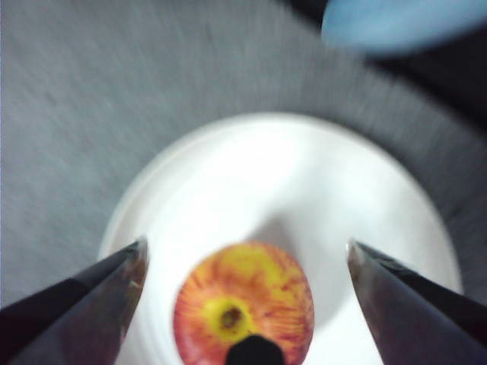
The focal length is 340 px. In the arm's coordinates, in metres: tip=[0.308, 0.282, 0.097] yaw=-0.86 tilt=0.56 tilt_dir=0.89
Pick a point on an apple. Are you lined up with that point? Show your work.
Apple: at (249, 289)
Going straight down, the gripper lands at: (254, 247)
Gap right in the picture ≈ -0.001 m
Gap up in the picture ≈ -0.019 m
Picture right, in the arm's axes = (cos(yaw), sin(yaw)) = (cos(-0.86), sin(-0.86)) = (0.652, -0.758)
Picture up, in the arm's axes = (-sin(yaw), cos(yaw)) = (0.758, 0.652)
Move = gap right × picture right + gap up × picture up = -0.001 × (0.652, -0.758) + (-0.019) × (0.758, 0.652) = (-0.015, -0.012) m
Target = tip + move = (0.308, 0.282) + (-0.015, -0.012) = (0.293, 0.270) m
Distance to move = √((-0.015)² + (-0.012)²) = 0.019 m
Lined up (within 0.02 m)? 0.019 < 0.02, so yes
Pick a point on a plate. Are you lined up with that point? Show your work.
Plate: at (293, 182)
Going straight down, the gripper lands at: (254, 247)
Gap right in the picture ≈ 0.019 m
Gap up in the picture ≈ 0.039 m
Picture right, in the arm's axes = (cos(yaw), sin(yaw)) = (cos(-0.86), sin(-0.86)) = (0.652, -0.758)
Picture up, in the arm's axes = (-sin(yaw), cos(yaw)) = (0.758, 0.652)
Move = gap right × picture right + gap up × picture up = 0.019 × (0.652, -0.758) + 0.039 × (0.758, 0.652) = (0.042, 0.011) m
Target = tip + move = (0.308, 0.282) + (0.042, 0.011) = (0.350, 0.293) m
Distance to move = √(0.042² + 0.011²) = 0.043 m
Lined up (within 0.02 m)? 0.043 ≥ 0.02, so no
